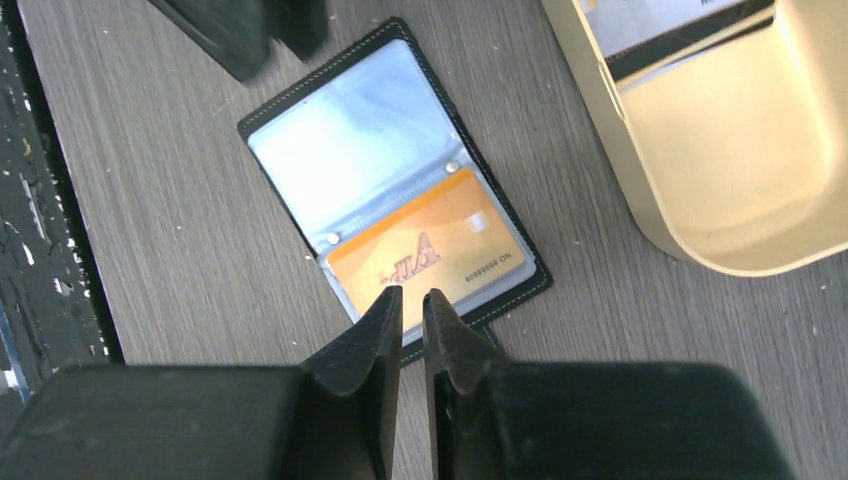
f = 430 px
Is the claim 'the tan tray at (722, 134) is not on the right side of the photo' correct?
A: yes
B: no
Answer:
B: no
If this photo were cut into a left photo and a right photo, which one, right or left, would the tan tray at (722, 134) mostly be missing from?
A: right
B: left
Answer:
B: left
